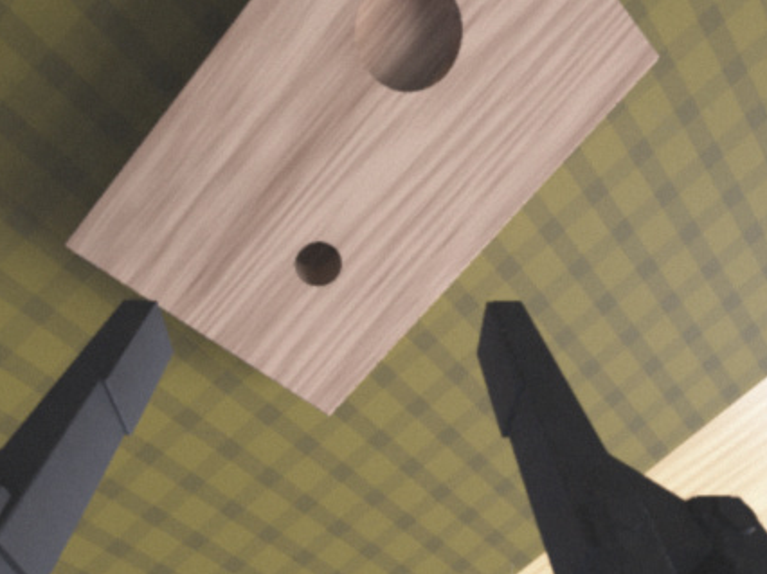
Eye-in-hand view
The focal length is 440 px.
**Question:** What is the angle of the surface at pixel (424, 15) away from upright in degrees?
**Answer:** 90

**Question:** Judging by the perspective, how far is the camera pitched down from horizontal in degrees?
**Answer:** 66

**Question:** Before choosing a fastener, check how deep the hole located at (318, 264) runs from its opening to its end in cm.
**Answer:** 2

